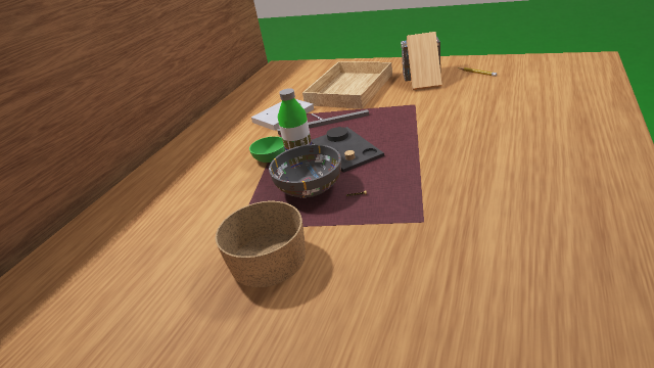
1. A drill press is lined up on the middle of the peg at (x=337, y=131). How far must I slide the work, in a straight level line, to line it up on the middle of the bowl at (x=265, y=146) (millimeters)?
163
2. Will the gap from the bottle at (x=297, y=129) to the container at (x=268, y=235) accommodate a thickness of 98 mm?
Yes
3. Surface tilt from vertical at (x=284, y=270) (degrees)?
7
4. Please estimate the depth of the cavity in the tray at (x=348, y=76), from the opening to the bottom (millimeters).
34
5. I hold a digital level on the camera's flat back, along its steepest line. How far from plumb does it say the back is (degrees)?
33
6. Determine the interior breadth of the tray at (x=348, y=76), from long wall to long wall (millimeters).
165
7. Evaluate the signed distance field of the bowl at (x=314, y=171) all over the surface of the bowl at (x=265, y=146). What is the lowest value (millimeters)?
60
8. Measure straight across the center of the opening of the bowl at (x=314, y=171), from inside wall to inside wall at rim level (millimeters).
133
